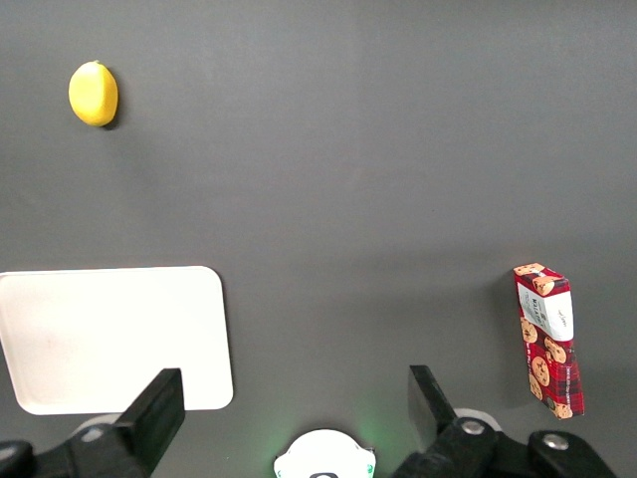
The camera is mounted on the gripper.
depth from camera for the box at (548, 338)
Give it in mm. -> 545
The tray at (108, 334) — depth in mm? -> 640
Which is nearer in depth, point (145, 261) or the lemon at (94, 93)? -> lemon at (94, 93)
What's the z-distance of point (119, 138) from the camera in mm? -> 568
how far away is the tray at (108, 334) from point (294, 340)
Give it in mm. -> 308
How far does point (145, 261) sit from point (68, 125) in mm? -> 227
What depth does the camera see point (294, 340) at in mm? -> 649
